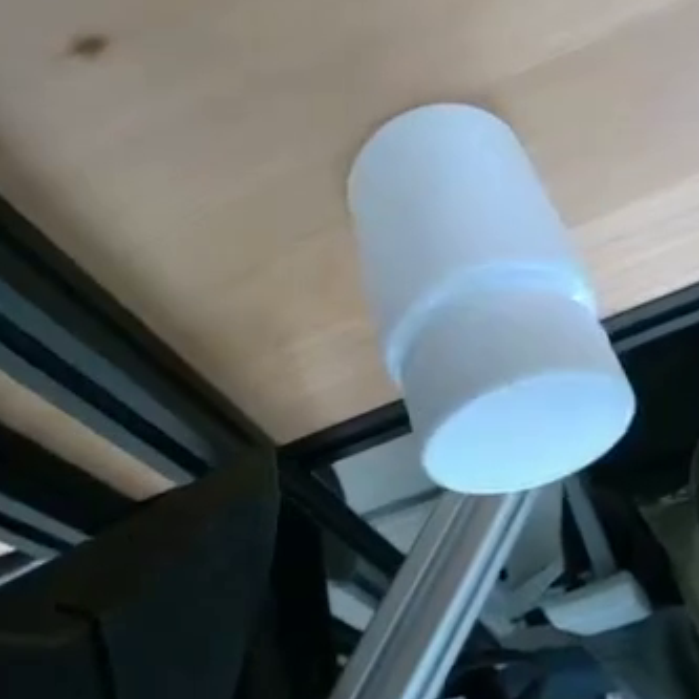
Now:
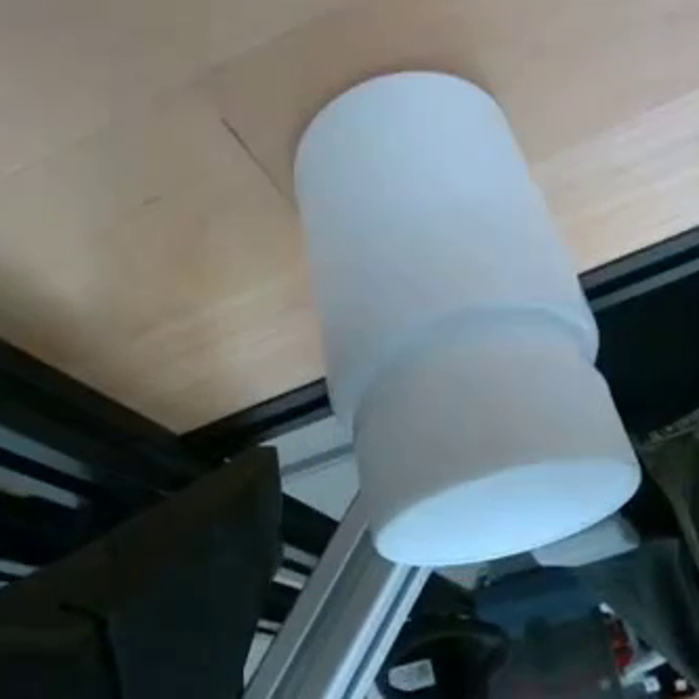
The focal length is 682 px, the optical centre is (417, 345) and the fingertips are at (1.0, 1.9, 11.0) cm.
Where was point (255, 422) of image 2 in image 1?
[336, 440]
